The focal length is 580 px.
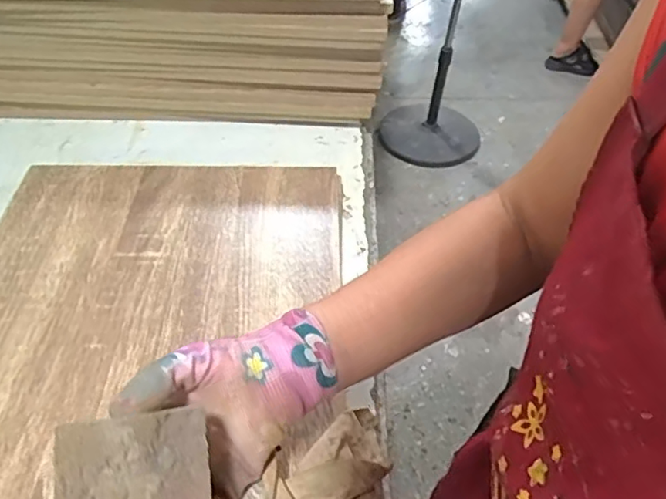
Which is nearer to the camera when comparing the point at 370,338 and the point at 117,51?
the point at 370,338

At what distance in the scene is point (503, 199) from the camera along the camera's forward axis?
0.42 m

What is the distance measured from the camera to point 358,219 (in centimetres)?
65.5

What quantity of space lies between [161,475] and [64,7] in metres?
0.58

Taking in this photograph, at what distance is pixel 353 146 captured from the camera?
0.75 meters

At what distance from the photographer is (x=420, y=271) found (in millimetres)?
392

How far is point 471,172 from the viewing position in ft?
6.92

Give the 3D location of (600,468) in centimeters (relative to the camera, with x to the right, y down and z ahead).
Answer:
(10.8, 8.8, 24.2)

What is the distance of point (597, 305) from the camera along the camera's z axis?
0.810 ft

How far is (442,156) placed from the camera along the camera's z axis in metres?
2.19

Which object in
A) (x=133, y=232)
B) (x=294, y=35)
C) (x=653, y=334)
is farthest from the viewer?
(x=294, y=35)

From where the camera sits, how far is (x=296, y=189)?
0.63 meters

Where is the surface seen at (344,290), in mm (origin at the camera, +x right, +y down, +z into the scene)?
(8, 27, 397)

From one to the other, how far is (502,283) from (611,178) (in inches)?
6.12

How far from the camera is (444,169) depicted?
2.12 metres

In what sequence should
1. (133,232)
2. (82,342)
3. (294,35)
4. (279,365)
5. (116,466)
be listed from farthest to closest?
(294,35), (133,232), (82,342), (279,365), (116,466)

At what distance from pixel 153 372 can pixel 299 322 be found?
104 mm

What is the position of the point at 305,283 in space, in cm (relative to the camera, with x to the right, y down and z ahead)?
(-2.6, 3.1, 53.9)

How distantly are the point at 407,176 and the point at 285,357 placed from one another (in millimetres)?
1773

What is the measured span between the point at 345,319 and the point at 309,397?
5.4 centimetres

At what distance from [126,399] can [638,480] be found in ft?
0.74

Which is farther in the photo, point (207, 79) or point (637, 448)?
point (207, 79)

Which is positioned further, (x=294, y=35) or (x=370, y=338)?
(x=294, y=35)
